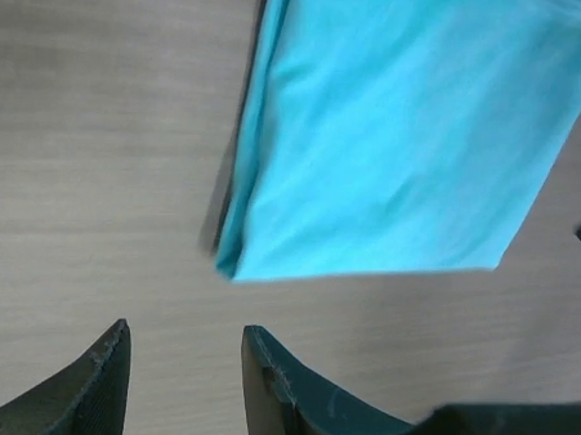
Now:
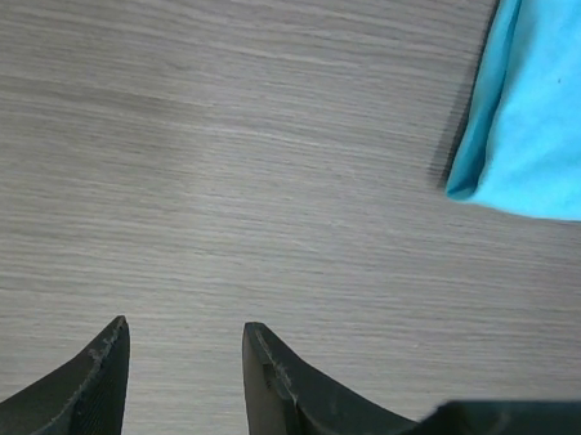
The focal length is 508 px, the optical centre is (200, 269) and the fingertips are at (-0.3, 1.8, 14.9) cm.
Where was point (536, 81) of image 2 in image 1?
[283, 173]
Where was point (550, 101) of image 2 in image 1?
[301, 185]
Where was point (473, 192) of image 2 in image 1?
[234, 273]
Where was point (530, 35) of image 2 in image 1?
[273, 136]
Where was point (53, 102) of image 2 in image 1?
out of view
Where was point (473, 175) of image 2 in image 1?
[237, 251]
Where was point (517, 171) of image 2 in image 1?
[274, 251]
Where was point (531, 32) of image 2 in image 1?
[274, 133]
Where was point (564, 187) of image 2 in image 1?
[320, 256]
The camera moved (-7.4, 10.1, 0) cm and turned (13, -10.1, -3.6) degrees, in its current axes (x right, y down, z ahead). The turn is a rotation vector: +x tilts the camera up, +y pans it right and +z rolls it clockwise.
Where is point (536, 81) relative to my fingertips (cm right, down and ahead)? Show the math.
Match in image 1: (283, 173)
Lens distortion: small
Corrected for the turn = (283, 173) rotated by (-13, 10.1, 3.6) degrees = (379, 296)
Parallax in y = 296 - 81 = 215 px
Pixels from centre = 296 - 269 = 27 px
Depth = (focal length × move down - pixels from centre × move ahead) / parallax = (508 × 10.1 - 27 × 0) / 215 = (5130.8 - 0) / 215 = 5130.8 / 215 = 23.9 cm
Right of the camera ≈ 16.0 cm
Down from the camera ≈ -9.0 cm
From the fingertips = (right, down, depth) - fingertips = (16.0, -9.0, 23.9) - (-0.3, 1.8, 14.9) = (16.3, -10.8, 9.0) cm
Is that point where the fingertips would close? no
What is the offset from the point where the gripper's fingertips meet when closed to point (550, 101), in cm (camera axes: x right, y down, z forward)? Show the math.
Match in image 1: (301, 185)
Lens distortion: small
Corrected for the turn = (301, 185) rotated by (-13, 10.1, 3.6) degrees = (399, 310)
Parallax in y = 310 - 101 = 209 px
Pixels from centre = 310 - 269 = 41 px
Depth = (focal length × move down - pixels from centre × move ahead) / parallax = (508 × 10.1 - 41 × 0) / 209 = (5130.8 - 0) / 209 = 5130.8 / 209 = 24.5 cm
Right of the camera ≈ 17.1 cm
Down from the camera ≈ -8.3 cm
From the fingertips = (right, down, depth) - fingertips = (17.1, -8.3, 24.5) - (-0.3, 1.8, 14.9) = (17.4, -10.1, 9.6) cm
Is that point where the fingertips would close? no
